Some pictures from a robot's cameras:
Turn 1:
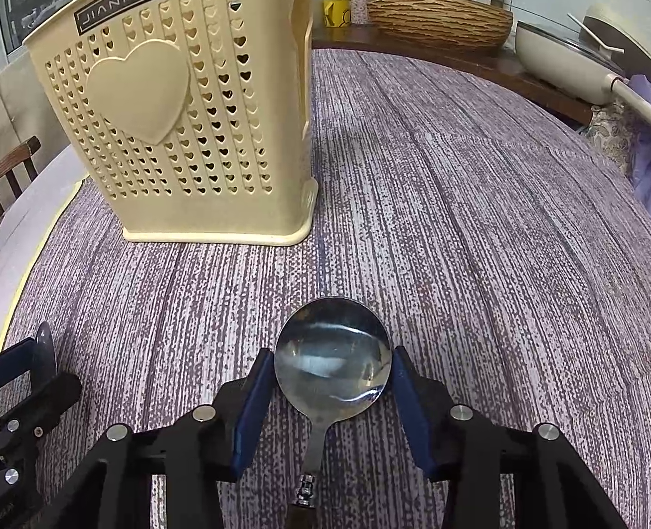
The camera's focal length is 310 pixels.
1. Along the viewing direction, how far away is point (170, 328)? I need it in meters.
0.137 metres
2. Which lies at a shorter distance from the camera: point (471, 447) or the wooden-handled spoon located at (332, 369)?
point (471, 447)
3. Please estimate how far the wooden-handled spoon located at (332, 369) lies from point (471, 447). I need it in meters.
0.059 metres
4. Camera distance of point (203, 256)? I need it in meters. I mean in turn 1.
0.166 metres
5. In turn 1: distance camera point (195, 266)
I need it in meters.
0.161 metres
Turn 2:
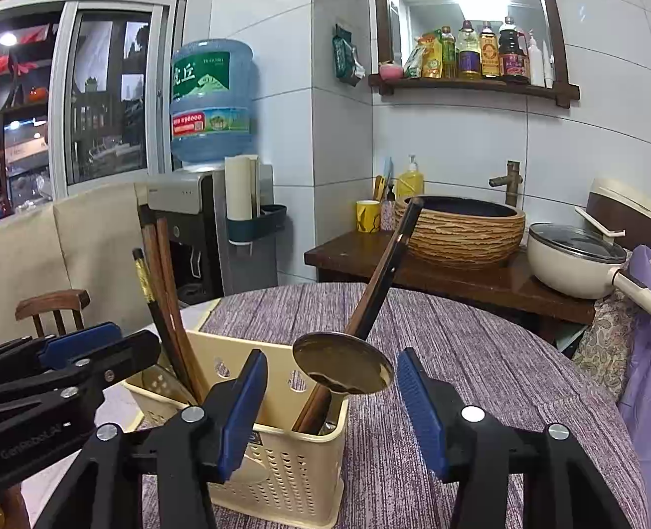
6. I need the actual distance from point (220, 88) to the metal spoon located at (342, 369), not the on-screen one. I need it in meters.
0.858 metres
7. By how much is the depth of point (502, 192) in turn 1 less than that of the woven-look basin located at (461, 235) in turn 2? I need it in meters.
0.461 metres
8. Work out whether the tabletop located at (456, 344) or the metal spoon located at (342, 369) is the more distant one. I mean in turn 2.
the tabletop
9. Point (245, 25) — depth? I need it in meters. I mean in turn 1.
0.078 metres
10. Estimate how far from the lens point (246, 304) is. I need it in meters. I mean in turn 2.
0.571 metres
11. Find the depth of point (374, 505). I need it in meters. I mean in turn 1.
0.087 metres
